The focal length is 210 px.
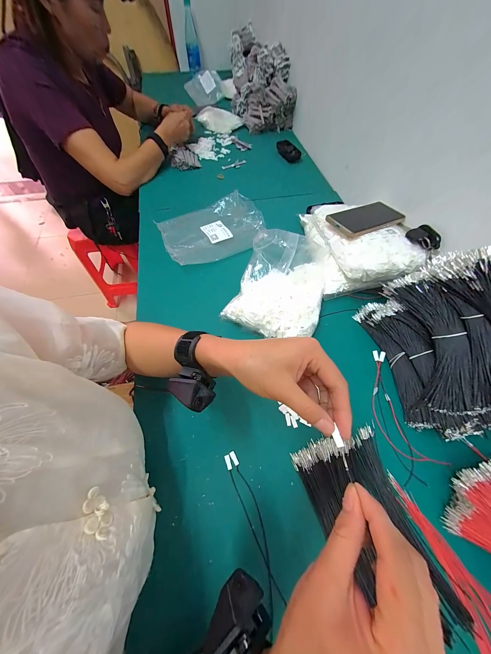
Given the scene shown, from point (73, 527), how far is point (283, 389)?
211 mm

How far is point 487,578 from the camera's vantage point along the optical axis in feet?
0.878

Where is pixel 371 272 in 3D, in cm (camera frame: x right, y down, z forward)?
(23.6, -10.2, 39.7)

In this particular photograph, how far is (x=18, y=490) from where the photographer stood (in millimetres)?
168

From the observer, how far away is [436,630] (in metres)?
0.114

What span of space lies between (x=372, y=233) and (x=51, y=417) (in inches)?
22.07

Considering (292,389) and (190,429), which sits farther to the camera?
(190,429)

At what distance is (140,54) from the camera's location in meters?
1.020

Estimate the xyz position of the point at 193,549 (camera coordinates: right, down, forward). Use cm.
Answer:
(-6.7, 28.9, 27.4)

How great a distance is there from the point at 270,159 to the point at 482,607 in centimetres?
111.7

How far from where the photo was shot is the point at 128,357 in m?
0.308

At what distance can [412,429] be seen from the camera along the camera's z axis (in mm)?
350

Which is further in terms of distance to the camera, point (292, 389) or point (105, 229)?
point (105, 229)

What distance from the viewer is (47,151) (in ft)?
2.115

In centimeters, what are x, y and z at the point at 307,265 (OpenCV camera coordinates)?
(13.8, -13.6, 47.0)

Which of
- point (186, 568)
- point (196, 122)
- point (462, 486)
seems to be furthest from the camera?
point (196, 122)

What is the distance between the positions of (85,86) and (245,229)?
54.8 cm

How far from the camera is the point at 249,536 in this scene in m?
0.284

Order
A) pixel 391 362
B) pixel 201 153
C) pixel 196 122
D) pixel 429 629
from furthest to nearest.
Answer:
pixel 196 122 → pixel 201 153 → pixel 391 362 → pixel 429 629

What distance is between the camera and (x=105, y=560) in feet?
0.606

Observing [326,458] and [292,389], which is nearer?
[292,389]

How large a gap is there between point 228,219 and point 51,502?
1.975ft

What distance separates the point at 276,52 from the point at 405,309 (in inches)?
45.82
